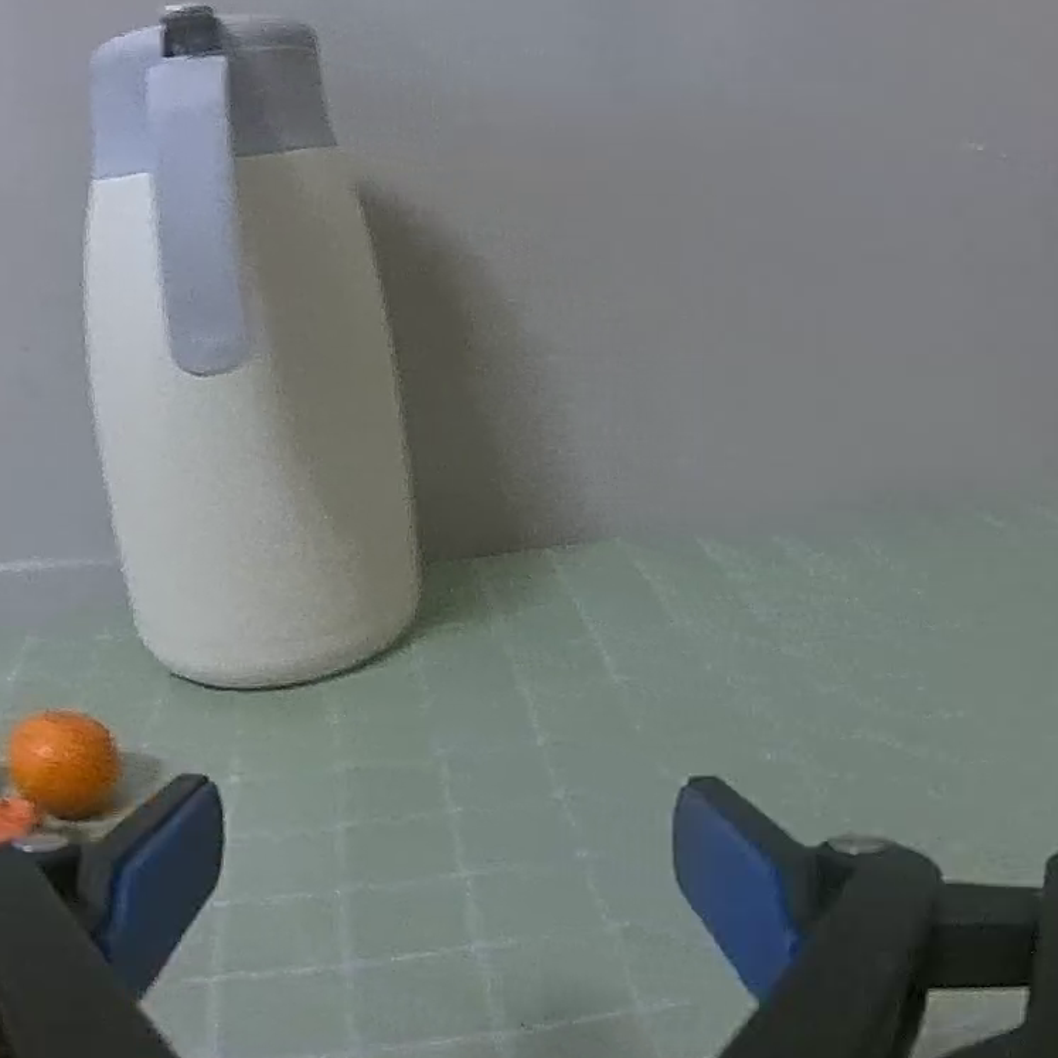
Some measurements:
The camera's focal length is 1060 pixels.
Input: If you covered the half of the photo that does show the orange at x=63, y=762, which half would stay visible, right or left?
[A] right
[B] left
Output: A
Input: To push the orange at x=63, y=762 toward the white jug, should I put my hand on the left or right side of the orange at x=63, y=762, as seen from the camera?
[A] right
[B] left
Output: B
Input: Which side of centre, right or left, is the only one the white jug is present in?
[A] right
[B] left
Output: B
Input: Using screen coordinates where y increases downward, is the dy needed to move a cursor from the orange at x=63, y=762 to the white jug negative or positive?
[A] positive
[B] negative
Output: B
